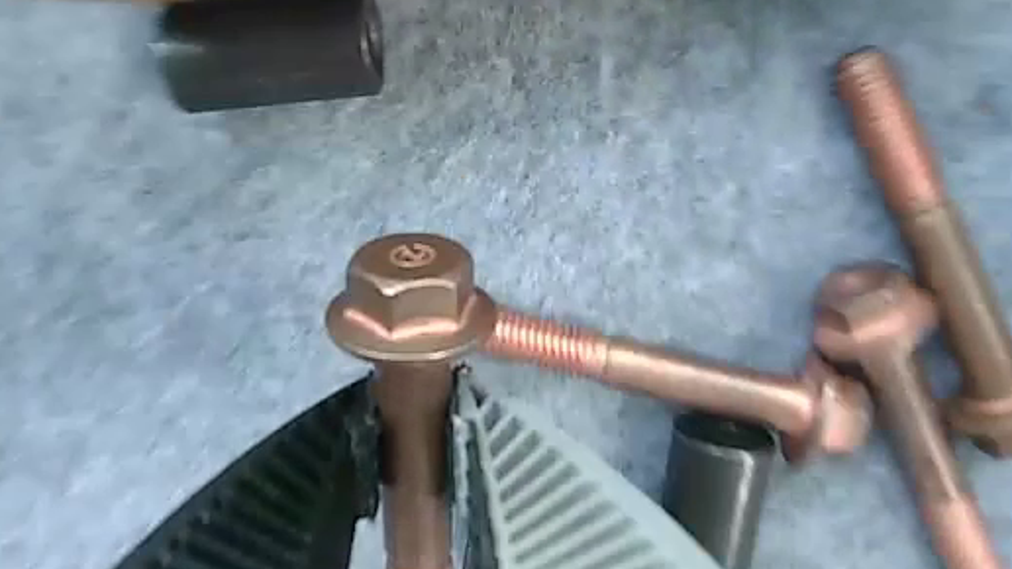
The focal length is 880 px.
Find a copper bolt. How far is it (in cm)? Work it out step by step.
Pixel: (818, 409)
Opposite edges: (570, 326), (866, 430)
Apparent size = √((866 − 570)² + (430 − 326)²) = 314 px
True size ≈ 5.2 cm
Depth = focal length × true size / apparent size = 880 × 5.2 / 314 = 14.6 cm
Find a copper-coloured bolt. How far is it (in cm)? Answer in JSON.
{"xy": [1009, 409], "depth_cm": 14.7}
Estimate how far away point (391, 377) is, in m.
0.122
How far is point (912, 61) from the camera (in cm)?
14.3
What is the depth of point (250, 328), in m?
0.168
